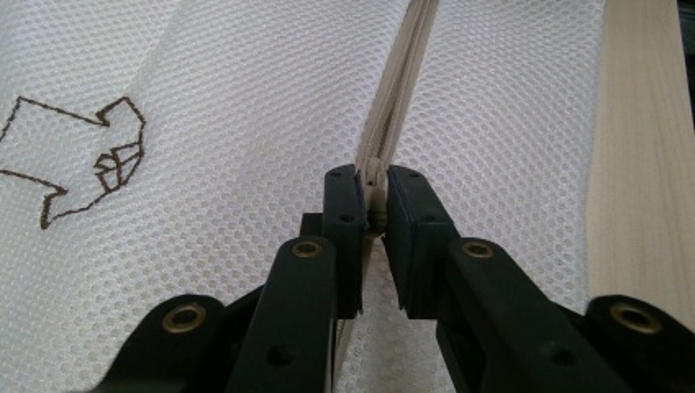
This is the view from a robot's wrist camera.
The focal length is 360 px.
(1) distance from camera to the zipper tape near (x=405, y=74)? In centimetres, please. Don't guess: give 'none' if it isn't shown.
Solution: about 15.4 centimetres
